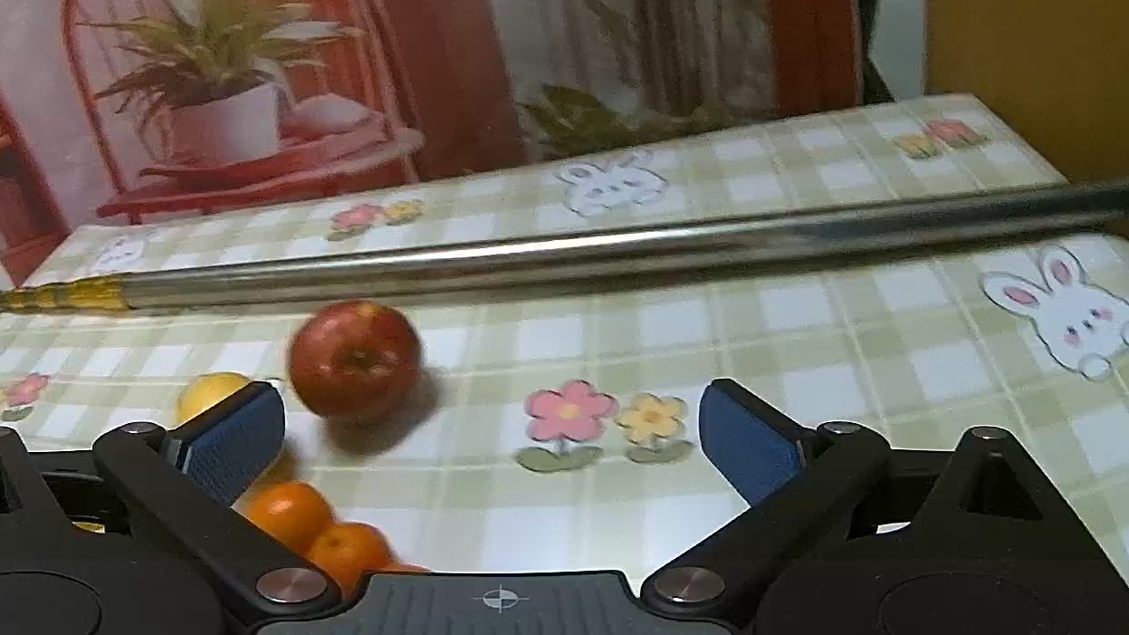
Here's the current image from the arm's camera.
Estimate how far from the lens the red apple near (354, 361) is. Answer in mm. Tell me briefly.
Relative to the camera, the red apple near (354, 361) sits at a depth of 310mm.
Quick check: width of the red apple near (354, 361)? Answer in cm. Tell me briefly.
A gripper closing on the red apple near (354, 361) needs an opening of about 6.5cm.
